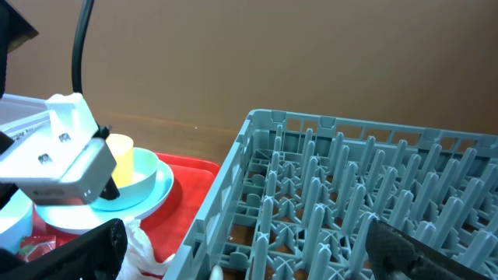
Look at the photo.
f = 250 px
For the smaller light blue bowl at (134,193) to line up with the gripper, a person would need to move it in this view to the right.
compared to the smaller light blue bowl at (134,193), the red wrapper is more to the left in this shot.
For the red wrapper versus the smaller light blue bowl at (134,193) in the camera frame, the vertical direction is down.
